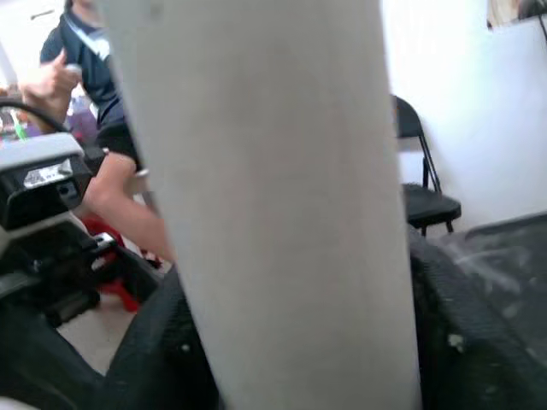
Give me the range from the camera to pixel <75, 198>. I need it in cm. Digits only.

18.7

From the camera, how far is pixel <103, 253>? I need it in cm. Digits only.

19.7

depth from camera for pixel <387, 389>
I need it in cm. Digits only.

5.7

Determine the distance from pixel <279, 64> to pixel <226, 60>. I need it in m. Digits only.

0.007

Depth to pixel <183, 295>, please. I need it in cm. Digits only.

6.4

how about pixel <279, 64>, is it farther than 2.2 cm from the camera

yes

